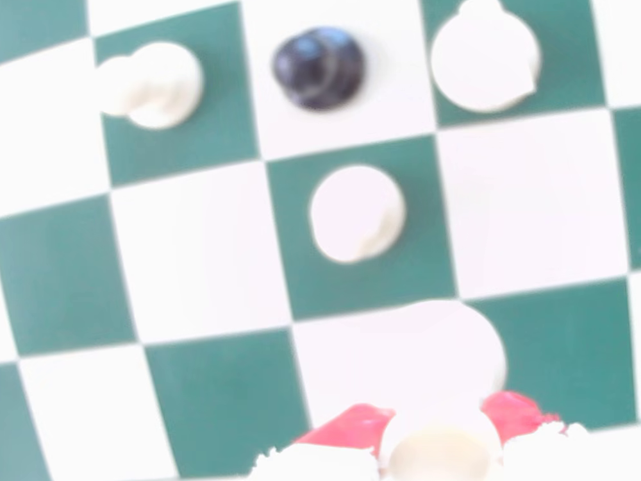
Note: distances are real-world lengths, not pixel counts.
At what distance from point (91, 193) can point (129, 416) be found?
0.178 ft

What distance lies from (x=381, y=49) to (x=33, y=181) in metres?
0.088

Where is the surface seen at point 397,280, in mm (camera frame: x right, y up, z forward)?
(16, -9, 169)

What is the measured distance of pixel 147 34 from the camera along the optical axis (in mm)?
170

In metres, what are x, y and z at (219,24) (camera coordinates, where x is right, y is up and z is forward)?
(-0.023, 0.048, 0.167)

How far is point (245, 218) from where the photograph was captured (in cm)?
17.2

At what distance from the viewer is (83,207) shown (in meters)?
0.177

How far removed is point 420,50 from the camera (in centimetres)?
16.2

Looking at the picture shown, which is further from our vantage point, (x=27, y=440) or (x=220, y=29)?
(x=27, y=440)

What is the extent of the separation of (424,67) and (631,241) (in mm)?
58

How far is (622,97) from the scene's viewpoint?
15.6 centimetres

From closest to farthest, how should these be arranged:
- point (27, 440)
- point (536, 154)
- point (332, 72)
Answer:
point (332, 72) < point (536, 154) < point (27, 440)

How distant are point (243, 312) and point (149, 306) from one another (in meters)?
0.023

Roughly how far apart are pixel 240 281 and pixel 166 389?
3.3 centimetres

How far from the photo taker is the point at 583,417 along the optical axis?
0.167m

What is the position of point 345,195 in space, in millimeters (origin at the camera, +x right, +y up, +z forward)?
(5, 9, 163)

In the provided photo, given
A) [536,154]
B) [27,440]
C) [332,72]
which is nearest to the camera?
[332,72]

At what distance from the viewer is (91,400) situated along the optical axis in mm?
184

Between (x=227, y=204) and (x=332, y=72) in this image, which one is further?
(x=227, y=204)

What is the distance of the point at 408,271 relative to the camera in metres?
0.168

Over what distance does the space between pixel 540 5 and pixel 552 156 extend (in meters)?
0.033

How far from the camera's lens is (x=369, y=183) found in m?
0.162

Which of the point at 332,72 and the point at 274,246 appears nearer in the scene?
the point at 332,72
